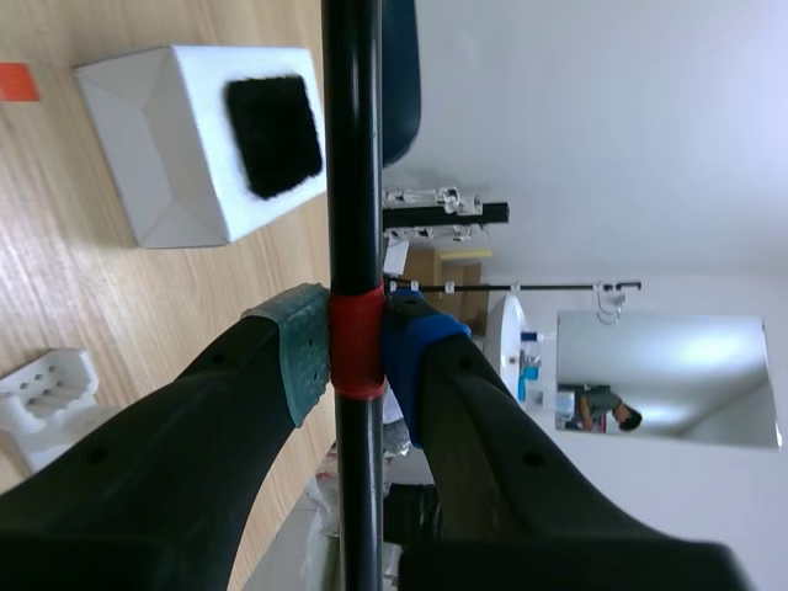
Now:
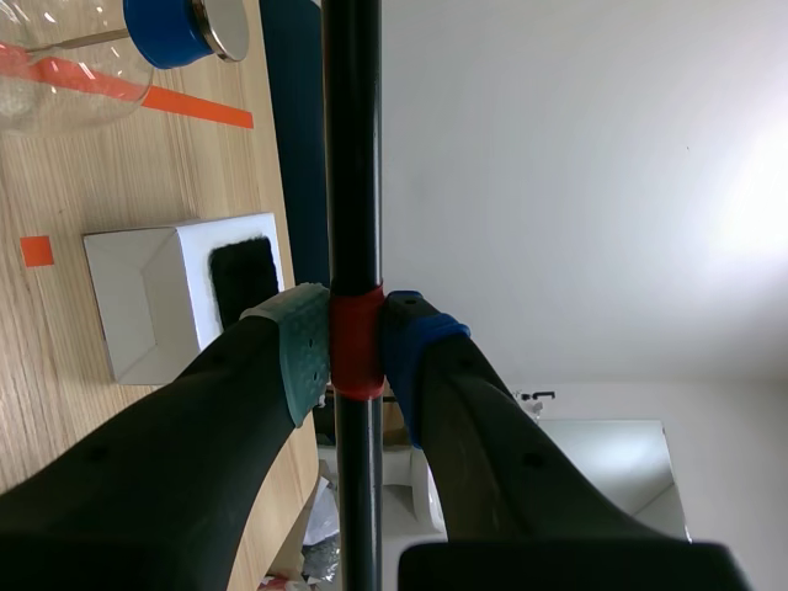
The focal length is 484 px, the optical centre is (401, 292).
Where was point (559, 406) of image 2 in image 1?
[645, 299]
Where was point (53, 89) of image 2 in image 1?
out of view
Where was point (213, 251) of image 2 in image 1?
[229, 85]
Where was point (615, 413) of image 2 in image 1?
[707, 306]
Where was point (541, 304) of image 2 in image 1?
[633, 186]
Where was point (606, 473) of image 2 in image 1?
[689, 368]
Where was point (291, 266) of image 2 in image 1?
hidden
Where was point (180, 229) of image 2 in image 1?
[181, 51]
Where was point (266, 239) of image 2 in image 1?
[300, 78]
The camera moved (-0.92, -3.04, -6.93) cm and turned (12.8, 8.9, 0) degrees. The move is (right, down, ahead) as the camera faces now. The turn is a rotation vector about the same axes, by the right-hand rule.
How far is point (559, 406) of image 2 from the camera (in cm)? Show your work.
In image 1: (645, 299)
Lens distortion: small
Without the rotation = (645, 299) rotated by (-12.8, -8.9, 0) degrees = (562, 406)
Parallax in x = 562 - 559 = 3 px, too small to triangulate
Estimated depth ≈ 245.1 cm
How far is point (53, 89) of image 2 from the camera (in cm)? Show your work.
In image 1: out of view, so can't triangulate
Estimated depth ≈ 25.0 cm
